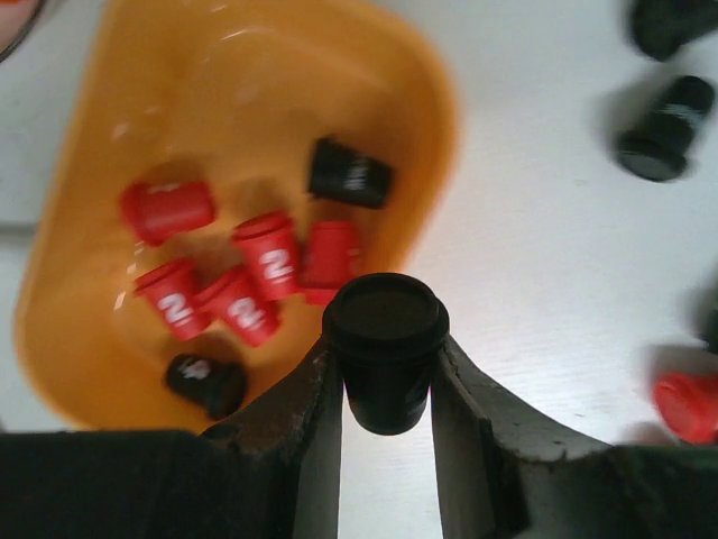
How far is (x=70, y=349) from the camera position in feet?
0.81

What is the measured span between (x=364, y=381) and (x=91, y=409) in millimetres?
193

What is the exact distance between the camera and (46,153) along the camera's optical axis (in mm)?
269

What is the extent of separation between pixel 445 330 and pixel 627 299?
173mm

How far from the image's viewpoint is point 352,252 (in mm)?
232

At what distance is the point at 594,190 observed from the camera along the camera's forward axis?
0.23m

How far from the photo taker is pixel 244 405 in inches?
10.83

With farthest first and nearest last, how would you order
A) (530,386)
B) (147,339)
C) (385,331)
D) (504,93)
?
(147,339) > (530,386) > (504,93) > (385,331)

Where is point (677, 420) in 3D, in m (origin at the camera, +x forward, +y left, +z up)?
(0.230, -0.168, -0.079)

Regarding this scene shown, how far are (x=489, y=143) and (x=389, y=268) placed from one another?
3.79 inches

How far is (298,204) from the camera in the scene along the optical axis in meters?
0.25

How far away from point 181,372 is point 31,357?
0.243ft

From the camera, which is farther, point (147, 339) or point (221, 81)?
point (147, 339)

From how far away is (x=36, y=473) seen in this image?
0.04m

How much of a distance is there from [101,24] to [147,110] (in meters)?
0.05

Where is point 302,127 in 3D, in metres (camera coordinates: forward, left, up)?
(0.241, 0.031, 0.079)

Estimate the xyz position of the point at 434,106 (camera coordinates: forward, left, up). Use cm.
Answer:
(18.2, -3.1, 6.9)

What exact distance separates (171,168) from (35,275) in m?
0.09

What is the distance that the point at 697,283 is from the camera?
0.23 metres

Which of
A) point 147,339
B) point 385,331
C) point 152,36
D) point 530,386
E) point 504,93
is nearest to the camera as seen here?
point 385,331

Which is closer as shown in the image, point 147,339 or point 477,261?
point 477,261

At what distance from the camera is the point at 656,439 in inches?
10.01
